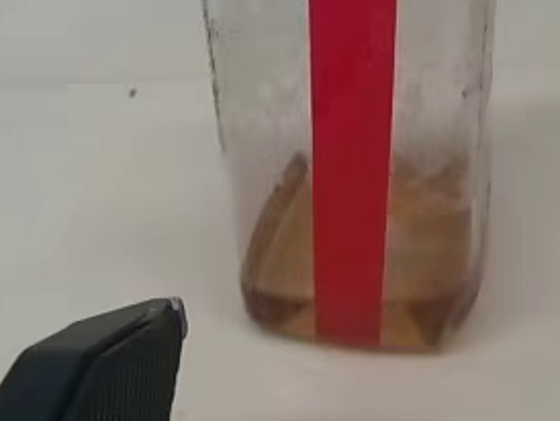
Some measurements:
Operator: Pick the farther one: pixel (479, 7) or pixel (266, 346).
Robot: Pixel (266, 346).
Operator: I'd like the distance from the camera to pixel (342, 311). (in inches)
Robot: 5.5 inches.
Operator: How far off is pixel (342, 258) from whoever took this picture, in inches?
Robot: 5.3 inches.
Operator: What distance separates pixel (385, 368) from the camera, in inches?
Robot: 5.4 inches.
Operator: Pixel (473, 350) — depth, in inches?
Robot: 5.5 inches.
